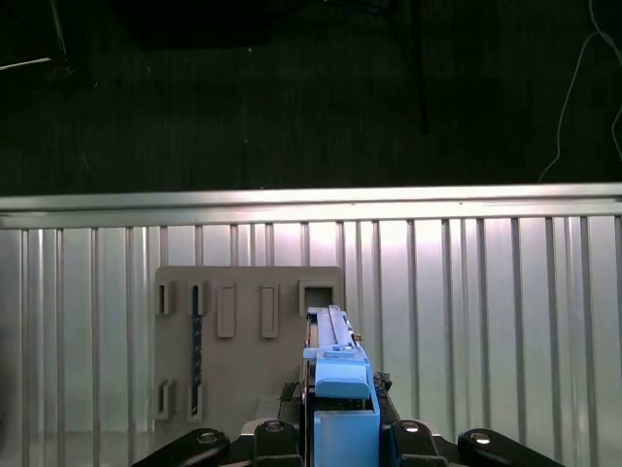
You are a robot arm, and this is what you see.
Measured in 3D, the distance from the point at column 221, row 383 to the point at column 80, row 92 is 4.1 feet.
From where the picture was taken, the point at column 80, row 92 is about 4.1 feet away.
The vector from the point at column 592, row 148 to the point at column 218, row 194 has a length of 4.4 feet.
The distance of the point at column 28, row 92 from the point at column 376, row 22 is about 3.8 feet.
